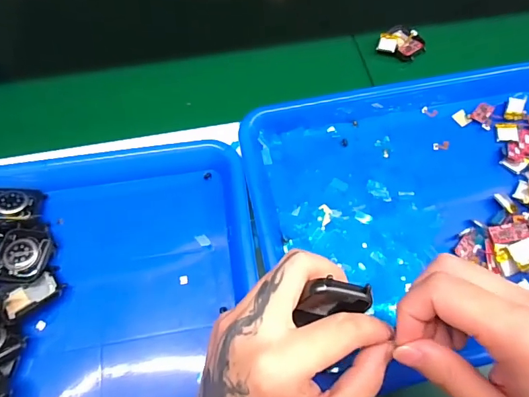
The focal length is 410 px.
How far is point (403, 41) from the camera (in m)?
0.464
